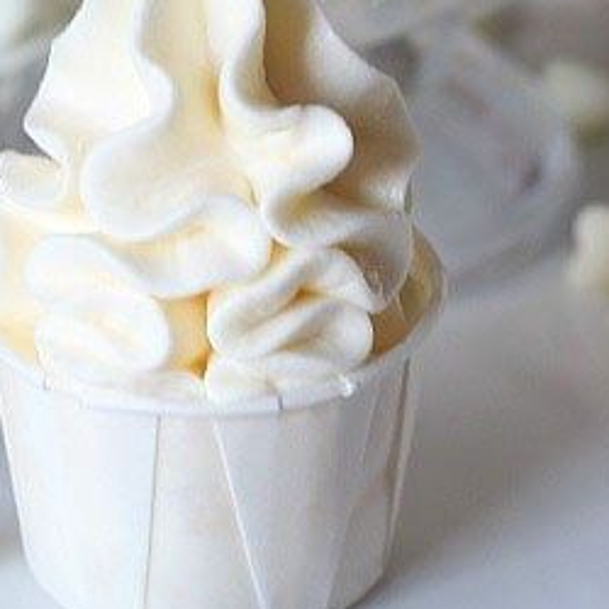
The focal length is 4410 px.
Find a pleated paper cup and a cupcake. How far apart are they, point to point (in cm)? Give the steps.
Pleated paper cup: pixel (213, 498), depth ~ 42.9 cm
Cupcake: pixel (205, 293), depth ~ 42.4 cm
Gap across the image ~ 2.0 cm
Depth gap = 42.9 - 42.4 = 0.5 cm
Distance = sqrt(gap across the image**2 + depth gap**2) = sqrt(2.0**2 + 0.5**2) = 2.1 cm
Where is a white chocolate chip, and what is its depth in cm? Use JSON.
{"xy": [3, 3], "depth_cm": 55.3}
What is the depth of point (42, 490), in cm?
43.8
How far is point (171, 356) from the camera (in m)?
0.424
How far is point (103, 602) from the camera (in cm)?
43.9
